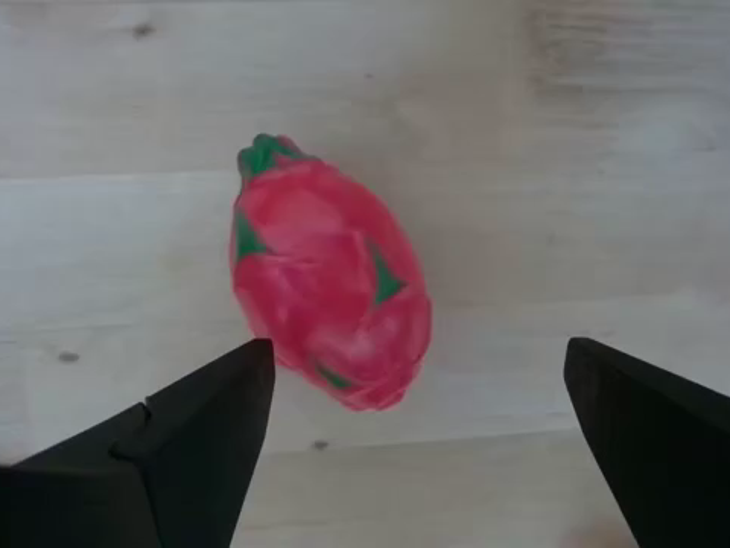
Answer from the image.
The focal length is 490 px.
**Question:** Left or right of the claw is the red toy dragon fruit @ <332, 294>?
**Answer:** left

**Question:** Could you estimate how far the red toy dragon fruit @ <332, 294> is from the camera in centimetres? Leave out the unit.
**Answer:** 11.2

**Question:** Up or down, going by the wrist camera, to point the end effector at the red toy dragon fruit @ <332, 294>?
**Answer:** up

